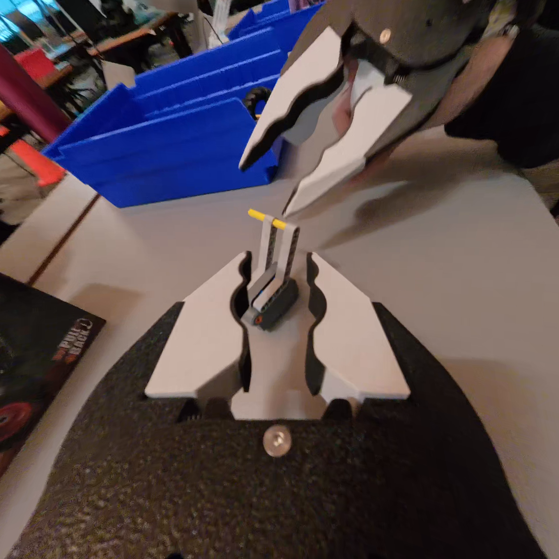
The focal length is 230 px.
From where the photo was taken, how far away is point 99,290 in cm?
28.6

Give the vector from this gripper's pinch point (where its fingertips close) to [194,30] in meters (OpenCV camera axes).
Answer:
(-1.060, -3.104, 2.787)

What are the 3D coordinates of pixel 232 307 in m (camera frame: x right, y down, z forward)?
(-0.018, 0.011, 0.092)

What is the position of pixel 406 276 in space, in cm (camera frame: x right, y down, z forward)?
(10.2, -0.2, 18.9)

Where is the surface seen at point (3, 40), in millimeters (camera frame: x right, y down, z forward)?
(-4180, -3624, 3553)

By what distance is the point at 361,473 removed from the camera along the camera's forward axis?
0.04 m

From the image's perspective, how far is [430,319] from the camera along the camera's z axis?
0.17m

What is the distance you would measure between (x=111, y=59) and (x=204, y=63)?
339.3cm

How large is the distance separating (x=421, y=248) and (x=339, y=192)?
110 millimetres

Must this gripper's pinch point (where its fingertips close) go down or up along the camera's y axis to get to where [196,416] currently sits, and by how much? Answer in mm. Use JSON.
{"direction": "down", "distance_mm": 52}

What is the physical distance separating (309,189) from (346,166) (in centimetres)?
2.7

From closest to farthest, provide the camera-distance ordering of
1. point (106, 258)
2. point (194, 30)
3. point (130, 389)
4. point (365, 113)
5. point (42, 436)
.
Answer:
point (130, 389)
point (365, 113)
point (42, 436)
point (106, 258)
point (194, 30)

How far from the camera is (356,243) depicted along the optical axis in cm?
22.0

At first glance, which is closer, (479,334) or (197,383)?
(197,383)

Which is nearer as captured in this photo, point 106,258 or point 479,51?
point 479,51

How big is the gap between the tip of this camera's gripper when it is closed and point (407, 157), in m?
0.22

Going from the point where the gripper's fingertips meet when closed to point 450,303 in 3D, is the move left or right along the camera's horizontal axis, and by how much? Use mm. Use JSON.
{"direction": "right", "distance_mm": 123}

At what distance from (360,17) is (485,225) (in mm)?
174

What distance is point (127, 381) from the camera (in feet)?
0.21

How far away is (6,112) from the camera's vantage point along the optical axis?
1.22m

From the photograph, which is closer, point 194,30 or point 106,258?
point 106,258

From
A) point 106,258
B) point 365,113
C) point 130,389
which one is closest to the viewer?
point 130,389

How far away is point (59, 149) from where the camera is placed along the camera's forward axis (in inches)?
11.26

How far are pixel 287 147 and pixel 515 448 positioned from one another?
1.228 feet

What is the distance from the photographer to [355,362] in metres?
0.07

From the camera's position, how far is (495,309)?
15.9cm

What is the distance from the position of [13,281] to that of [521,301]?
14.66 inches
